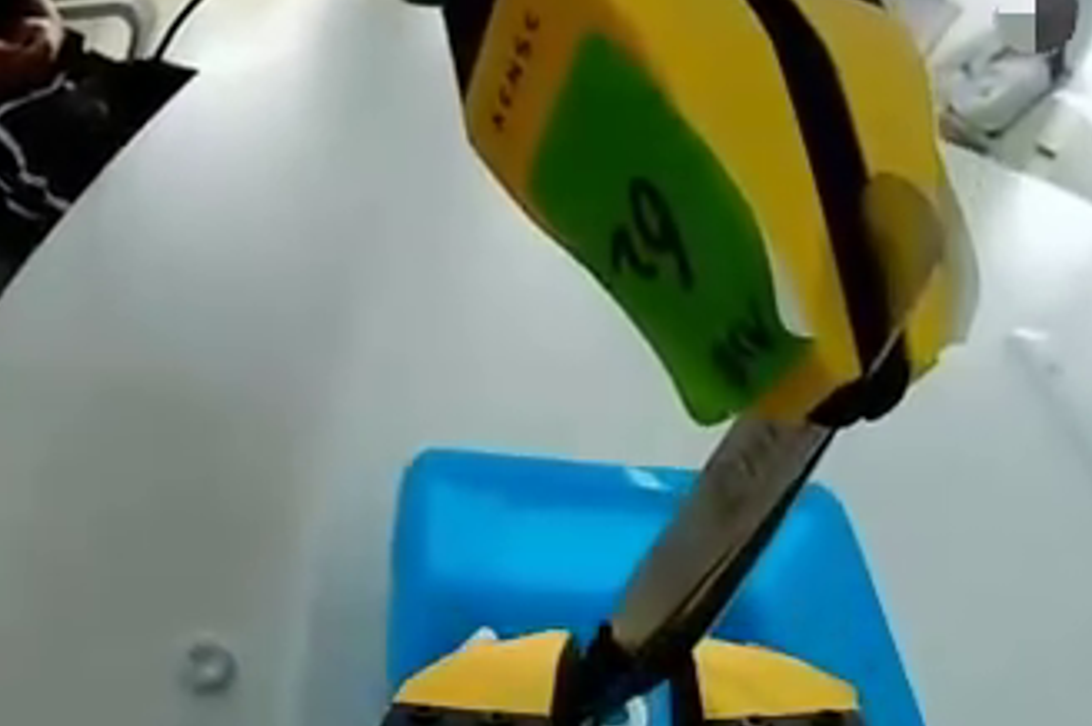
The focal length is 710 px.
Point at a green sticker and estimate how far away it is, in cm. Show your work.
Position in the image: (630, 188)
Endpoints: (561, 94), (773, 381)
Apparent size = sqrt((773 - 561)**2 + (381 - 94)**2) = 357 px
True size ~ 2.9 cm
Distance from the camera = focal length * true size / apparent size = 710 * 2.9 / 357 = 5.8 cm
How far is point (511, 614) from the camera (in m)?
0.18
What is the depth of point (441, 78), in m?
0.49
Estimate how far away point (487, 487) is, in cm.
16.3
